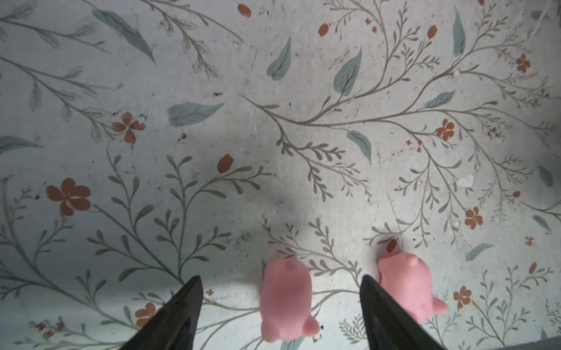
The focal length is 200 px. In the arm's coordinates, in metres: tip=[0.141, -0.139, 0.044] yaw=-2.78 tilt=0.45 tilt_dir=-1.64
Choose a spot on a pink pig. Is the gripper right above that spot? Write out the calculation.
Pink pig: at (286, 299)
Going straight down, the gripper lands at: (272, 267)
Error right in the picture ~ 0.007 m
Error up in the picture ~ -0.015 m
Picture right, in the arm's axes = (cos(yaw), sin(yaw)) = (cos(-2.78), sin(-2.78)) = (-0.935, -0.354)
Picture up, in the arm's axes = (-sin(yaw), cos(yaw)) = (0.354, -0.935)
Move = error right * picture right + error up * picture up = 0.007 * (-0.935, -0.354) + (-0.015) * (0.354, -0.935) = (-0.012, 0.012) m
New position = tip + move = (0.141, -0.139) + (-0.012, 0.012) = (0.129, -0.127) m
Length of the move = sqrt((-0.012)**2 + 0.012**2) = 0.017 m
Lined up (within 0.02 m)? 0.017 < 0.02, so yes
